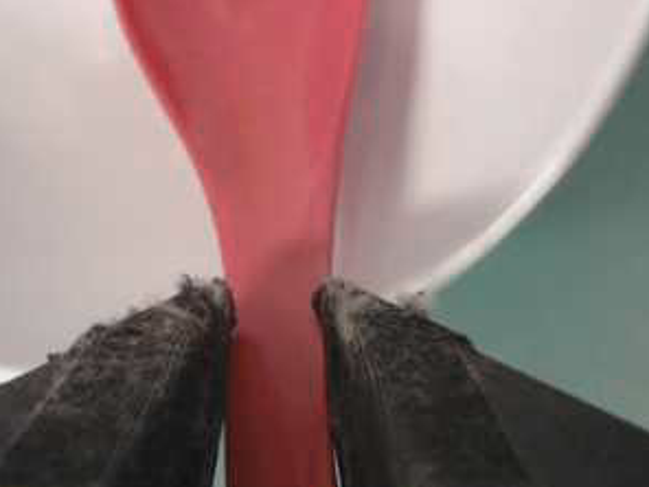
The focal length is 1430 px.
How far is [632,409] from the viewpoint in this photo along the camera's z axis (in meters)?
0.250

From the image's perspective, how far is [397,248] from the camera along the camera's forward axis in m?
0.173

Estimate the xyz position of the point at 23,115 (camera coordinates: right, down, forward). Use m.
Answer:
(-0.044, -0.019, 0.207)

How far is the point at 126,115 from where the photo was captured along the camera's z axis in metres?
0.205

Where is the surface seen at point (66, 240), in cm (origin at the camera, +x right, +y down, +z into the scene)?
(-3.5, 0.0, 19.5)

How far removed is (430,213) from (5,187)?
2.58 inches

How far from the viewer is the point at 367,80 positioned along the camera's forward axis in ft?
0.609

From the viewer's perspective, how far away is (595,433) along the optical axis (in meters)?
0.100

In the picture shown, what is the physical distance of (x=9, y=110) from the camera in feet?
0.680

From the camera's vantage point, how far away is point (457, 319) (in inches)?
9.76

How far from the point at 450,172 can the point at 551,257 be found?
0.077m

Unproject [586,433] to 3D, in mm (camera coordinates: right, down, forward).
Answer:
(18, 13, 100)

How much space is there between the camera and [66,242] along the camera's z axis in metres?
0.195

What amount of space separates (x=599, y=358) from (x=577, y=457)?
0.155 metres

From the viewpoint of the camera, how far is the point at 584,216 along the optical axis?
0.237 meters

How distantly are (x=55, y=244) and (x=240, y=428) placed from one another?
5.0 cm

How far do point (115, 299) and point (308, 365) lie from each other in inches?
1.47

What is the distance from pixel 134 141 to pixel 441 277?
58 millimetres
